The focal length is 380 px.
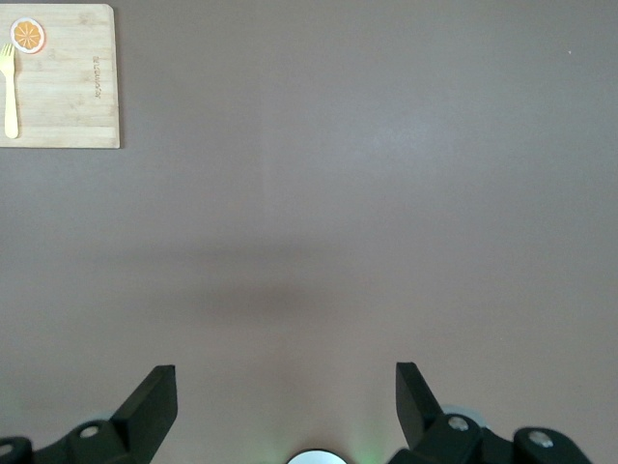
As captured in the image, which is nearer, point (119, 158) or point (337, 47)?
point (337, 47)

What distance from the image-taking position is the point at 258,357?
0.71 metres

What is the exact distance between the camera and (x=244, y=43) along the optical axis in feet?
2.08

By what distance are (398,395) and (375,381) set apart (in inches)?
22.35

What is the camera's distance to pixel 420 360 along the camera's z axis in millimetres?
693

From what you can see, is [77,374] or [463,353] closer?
[463,353]

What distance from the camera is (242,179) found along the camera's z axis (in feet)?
2.19

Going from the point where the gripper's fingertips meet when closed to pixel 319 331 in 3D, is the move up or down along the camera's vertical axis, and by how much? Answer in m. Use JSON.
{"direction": "down", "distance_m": 0.122}

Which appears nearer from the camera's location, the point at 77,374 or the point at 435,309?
the point at 435,309

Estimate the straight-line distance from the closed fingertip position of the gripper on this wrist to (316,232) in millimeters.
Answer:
513

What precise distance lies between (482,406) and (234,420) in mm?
478

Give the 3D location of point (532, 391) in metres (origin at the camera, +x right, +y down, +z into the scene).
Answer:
(0.411, 0.294, 0.688)

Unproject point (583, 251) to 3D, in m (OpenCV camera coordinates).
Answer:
(0.477, 0.032, 0.648)

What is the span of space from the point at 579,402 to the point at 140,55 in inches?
39.83

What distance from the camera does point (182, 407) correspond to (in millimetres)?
736

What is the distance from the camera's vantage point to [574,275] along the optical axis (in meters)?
0.66

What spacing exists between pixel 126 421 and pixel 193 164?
60.4cm

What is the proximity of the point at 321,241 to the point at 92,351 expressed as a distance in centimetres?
50.4

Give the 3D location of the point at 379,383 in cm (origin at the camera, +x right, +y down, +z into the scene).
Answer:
(12.8, 28.3, 70.4)

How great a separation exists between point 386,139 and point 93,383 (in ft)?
2.42

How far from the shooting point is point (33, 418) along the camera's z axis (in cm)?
75.9

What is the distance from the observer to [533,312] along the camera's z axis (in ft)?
2.19

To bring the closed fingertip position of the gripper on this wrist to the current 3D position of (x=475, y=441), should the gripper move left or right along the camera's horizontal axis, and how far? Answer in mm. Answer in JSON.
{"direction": "right", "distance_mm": 54}

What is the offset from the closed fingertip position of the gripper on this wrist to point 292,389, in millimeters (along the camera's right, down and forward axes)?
(-26, 239, 553)

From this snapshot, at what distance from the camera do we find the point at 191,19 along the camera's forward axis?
24.97 inches
